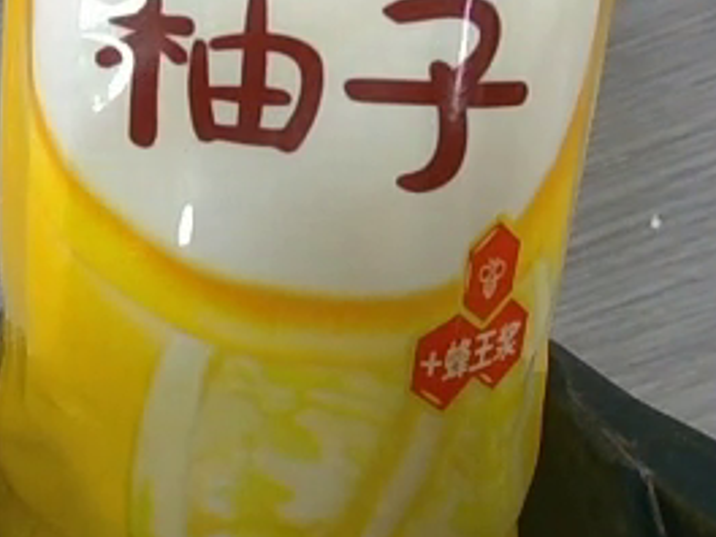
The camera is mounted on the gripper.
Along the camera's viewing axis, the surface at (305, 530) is 9 cm out.
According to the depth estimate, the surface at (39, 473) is 10 cm from the camera.
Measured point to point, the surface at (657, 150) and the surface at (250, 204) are 23 cm apart.
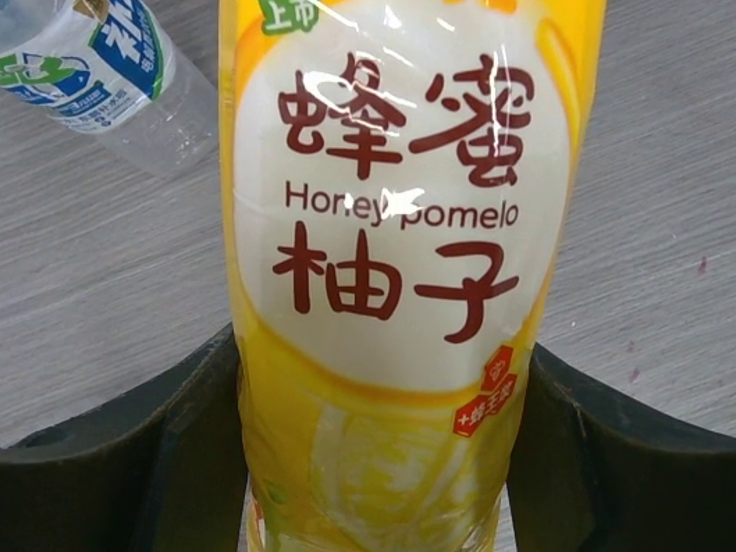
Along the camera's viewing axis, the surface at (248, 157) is 7 cm out.
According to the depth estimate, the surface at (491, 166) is 7 cm from the camera.
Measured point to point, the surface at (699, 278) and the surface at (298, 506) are 28 cm apart.
